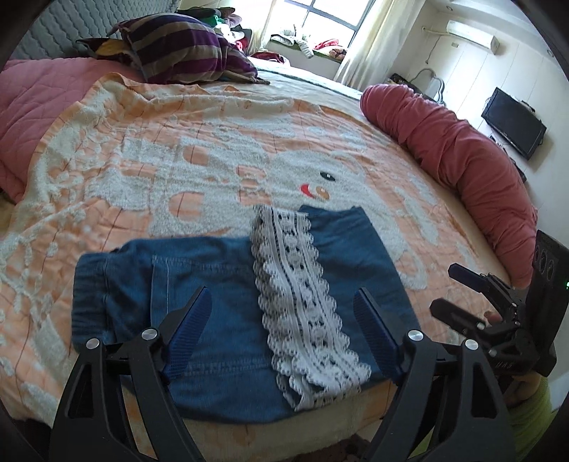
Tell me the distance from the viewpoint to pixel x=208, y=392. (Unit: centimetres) Looking through the camera, pixel x=208, y=392 is about 11.3 cm away.
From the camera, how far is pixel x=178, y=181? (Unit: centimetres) The camera is separated from pixel x=178, y=181 by 28.2 cm.
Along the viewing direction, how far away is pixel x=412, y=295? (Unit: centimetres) The distance from the camera to pixel x=412, y=295 is 26.4 cm.
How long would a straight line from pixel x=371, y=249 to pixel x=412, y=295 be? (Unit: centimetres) The direct distance between pixel x=371, y=249 and pixel x=412, y=295 works out to 9.7 cm.
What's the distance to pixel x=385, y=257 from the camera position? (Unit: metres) Pixel x=385, y=257 has a depth from the camera of 0.267 m.
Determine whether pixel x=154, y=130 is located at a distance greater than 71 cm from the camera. No.
